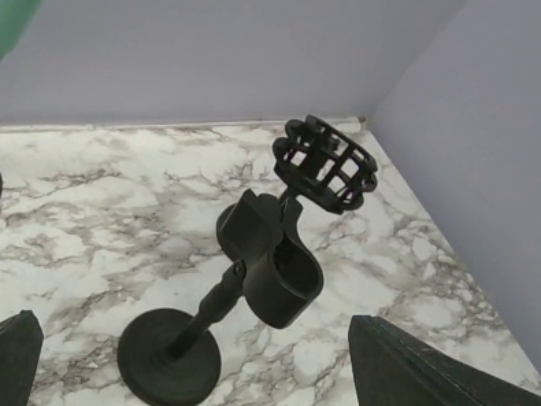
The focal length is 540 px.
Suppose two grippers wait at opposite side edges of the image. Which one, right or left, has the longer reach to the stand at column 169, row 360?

right

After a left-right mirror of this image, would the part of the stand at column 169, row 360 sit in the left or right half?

right

